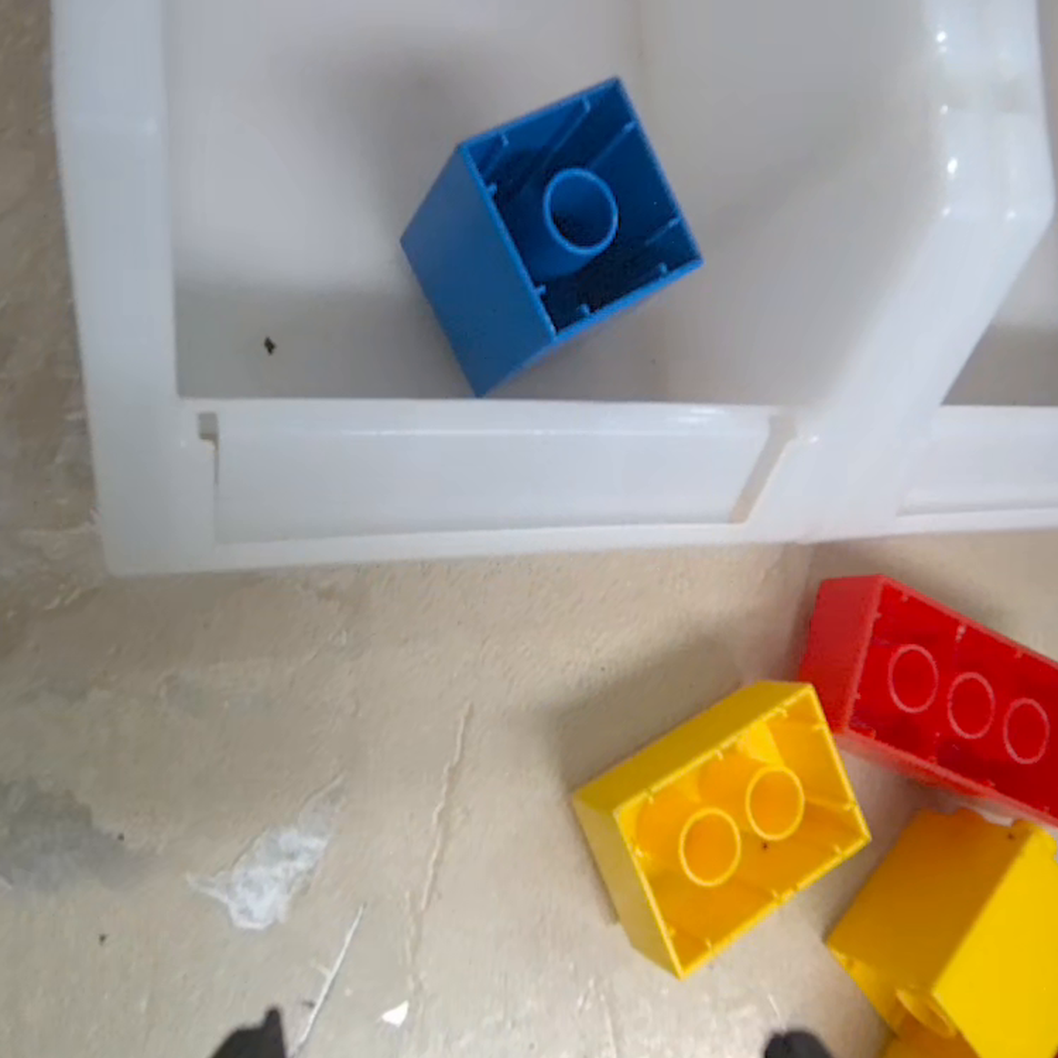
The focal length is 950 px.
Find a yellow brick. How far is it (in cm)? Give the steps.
Position in the image: (722, 818)
Edges: (611, 895), (836, 756)
Size in the image = sqrt((836 - 611)^2 + (895 - 756)^2) = 264 px
Actual size: about 5.1 cm
Depth = focal length * actual size / size in the image = 950 * 5.1 / 264 = 18.4 cm
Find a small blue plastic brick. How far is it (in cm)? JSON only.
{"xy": [543, 236], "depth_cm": 15.2}
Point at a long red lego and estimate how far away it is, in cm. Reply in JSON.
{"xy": [938, 695], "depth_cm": 19.9}
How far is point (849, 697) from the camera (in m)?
0.188
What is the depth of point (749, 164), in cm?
17.2
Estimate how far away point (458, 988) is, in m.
0.178
